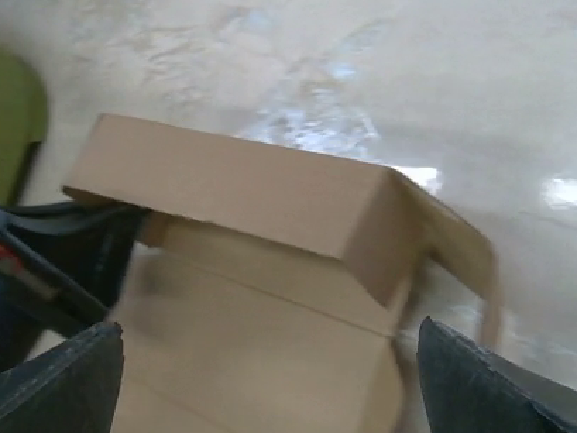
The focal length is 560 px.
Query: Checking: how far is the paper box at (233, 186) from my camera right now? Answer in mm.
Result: 255
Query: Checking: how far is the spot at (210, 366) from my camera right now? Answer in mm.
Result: 352
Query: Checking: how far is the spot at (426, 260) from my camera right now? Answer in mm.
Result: 303
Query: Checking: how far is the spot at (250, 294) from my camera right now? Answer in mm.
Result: 347
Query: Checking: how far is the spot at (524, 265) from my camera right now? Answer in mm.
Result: 281
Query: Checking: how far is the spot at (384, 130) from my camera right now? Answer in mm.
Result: 324
